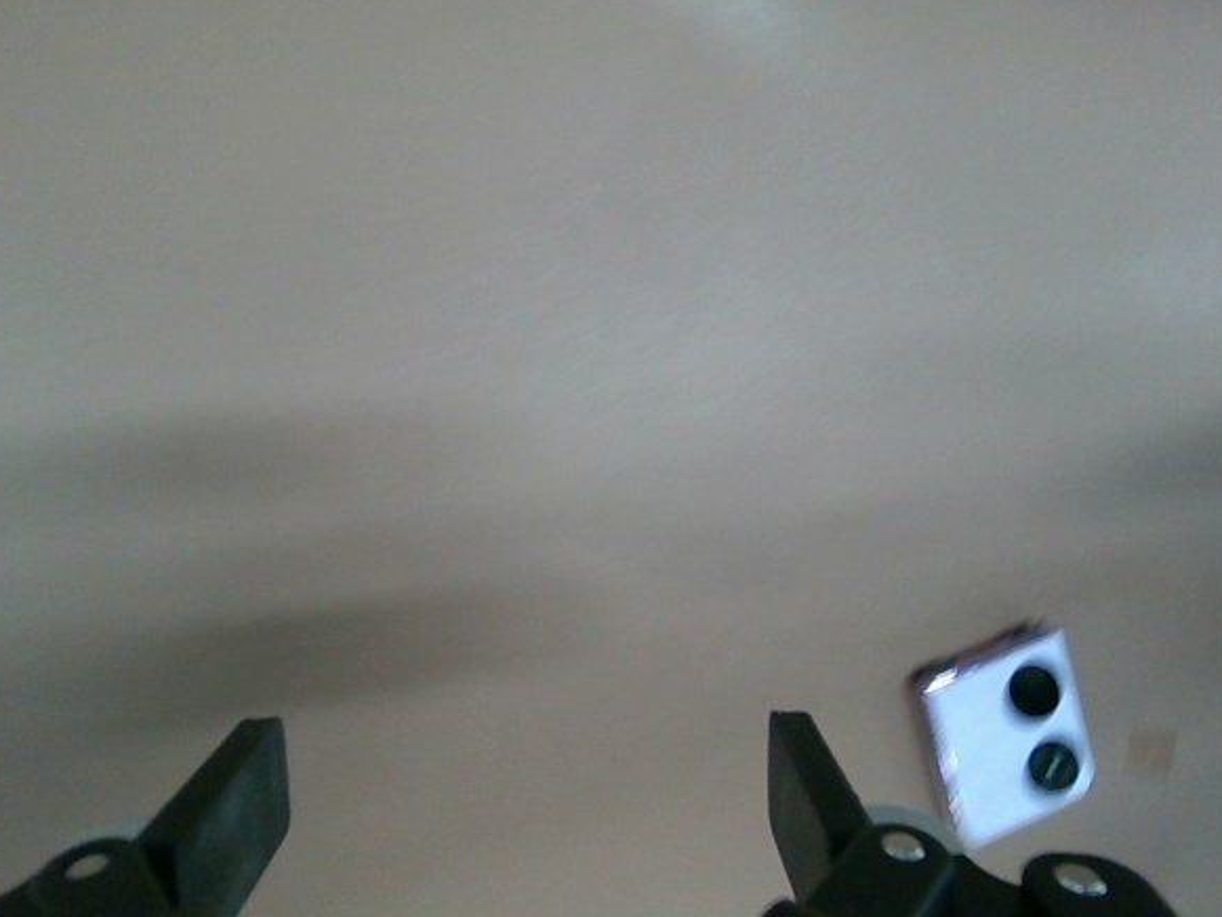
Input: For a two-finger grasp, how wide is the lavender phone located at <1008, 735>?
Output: The lavender phone located at <1008, 735>: about 8.2cm.
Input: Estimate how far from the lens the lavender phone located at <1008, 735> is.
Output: Looks like 39.1cm.
